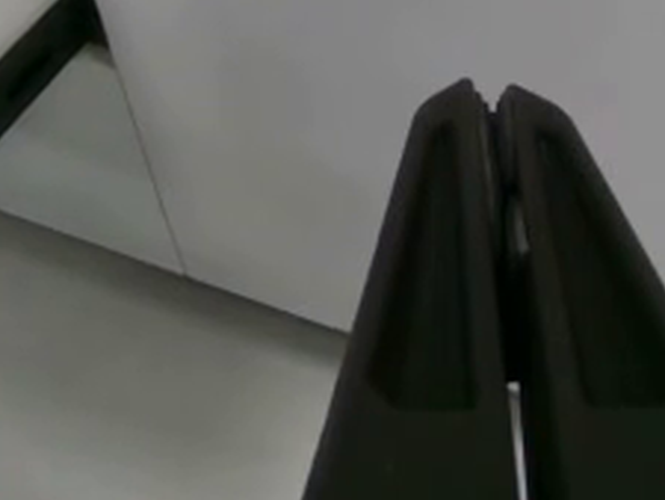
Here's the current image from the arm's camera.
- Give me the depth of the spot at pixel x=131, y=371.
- 0.819 m.
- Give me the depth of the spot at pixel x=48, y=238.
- 0.905 m.
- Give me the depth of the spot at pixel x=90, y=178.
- 0.700 m.
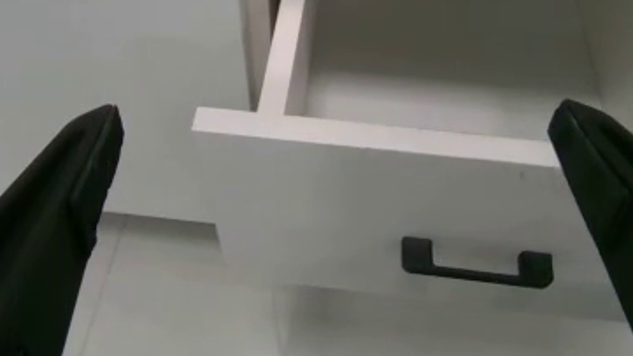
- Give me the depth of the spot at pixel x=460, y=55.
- 0.640 m.
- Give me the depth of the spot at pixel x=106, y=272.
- 0.876 m.
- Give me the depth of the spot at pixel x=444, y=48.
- 0.644 m.
